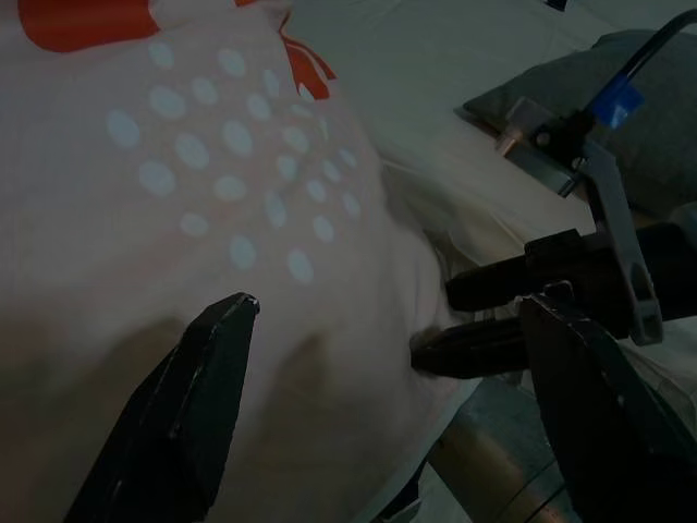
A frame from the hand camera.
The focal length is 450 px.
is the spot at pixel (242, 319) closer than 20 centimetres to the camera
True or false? true
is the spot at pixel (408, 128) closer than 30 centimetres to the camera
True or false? false
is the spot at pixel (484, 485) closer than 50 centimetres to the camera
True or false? true
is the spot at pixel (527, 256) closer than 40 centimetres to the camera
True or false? true
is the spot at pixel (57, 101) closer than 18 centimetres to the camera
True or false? true
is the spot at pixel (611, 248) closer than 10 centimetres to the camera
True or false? false
